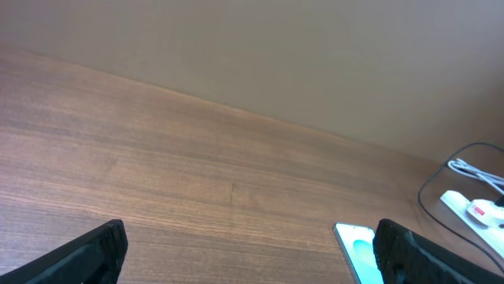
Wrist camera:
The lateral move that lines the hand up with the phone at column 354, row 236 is 15 cm to the right.
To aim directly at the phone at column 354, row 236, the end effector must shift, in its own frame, down.
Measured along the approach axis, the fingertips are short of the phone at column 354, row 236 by 20 cm.
